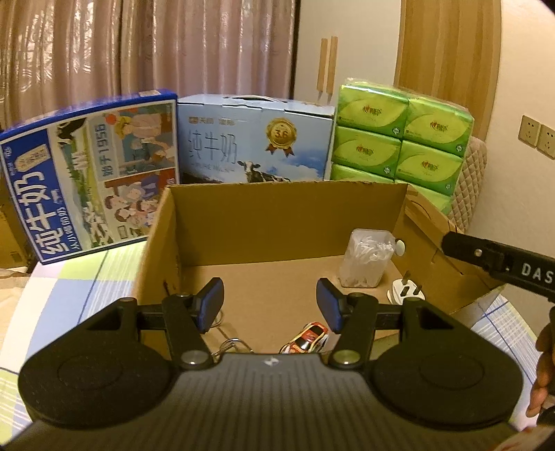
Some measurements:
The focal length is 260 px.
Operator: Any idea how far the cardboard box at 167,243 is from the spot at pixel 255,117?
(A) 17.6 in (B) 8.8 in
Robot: B
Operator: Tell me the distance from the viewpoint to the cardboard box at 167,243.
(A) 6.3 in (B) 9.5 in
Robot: B
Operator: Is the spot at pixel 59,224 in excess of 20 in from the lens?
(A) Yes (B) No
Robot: B
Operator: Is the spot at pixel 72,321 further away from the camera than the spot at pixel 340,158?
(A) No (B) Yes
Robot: A
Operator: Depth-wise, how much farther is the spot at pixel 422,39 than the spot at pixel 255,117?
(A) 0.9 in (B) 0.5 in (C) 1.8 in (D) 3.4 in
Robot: D
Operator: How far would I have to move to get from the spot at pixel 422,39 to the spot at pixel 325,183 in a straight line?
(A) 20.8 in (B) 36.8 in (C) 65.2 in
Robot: A
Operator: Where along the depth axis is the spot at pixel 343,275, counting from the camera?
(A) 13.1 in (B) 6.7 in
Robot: A
